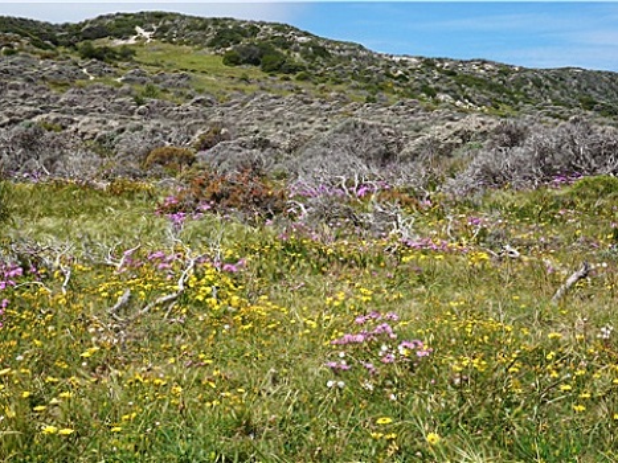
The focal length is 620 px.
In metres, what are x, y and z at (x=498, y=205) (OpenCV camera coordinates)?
(3.00, -0.41, 10.02)

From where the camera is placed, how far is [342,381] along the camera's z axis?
12.5 ft

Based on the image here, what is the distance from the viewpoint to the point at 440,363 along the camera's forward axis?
3935 millimetres

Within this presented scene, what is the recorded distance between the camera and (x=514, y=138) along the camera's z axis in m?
17.0

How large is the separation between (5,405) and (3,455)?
1.43 feet

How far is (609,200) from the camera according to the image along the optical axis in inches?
391

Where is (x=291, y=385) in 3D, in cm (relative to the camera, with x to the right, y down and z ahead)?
(-11, 94, 378)

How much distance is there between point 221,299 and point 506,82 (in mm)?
68110

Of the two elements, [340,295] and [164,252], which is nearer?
[340,295]

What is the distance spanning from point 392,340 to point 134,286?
2359mm

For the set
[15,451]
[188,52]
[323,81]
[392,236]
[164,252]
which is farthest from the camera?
[188,52]

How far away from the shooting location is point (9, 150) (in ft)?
54.8

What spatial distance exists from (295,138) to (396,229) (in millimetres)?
14377

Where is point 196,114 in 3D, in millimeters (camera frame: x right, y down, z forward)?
(-5398, -5618, 29369)

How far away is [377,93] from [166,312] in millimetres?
40735

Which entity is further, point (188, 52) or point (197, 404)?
point (188, 52)

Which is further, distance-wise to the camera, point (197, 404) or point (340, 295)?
point (340, 295)

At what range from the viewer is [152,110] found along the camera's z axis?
30.0 m

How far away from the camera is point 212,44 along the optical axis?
201 feet

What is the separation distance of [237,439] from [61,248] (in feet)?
13.5

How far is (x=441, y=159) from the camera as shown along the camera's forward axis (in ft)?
50.2

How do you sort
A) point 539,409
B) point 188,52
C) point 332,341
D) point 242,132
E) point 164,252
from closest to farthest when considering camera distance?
point 539,409
point 332,341
point 164,252
point 242,132
point 188,52

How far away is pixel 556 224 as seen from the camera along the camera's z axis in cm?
907
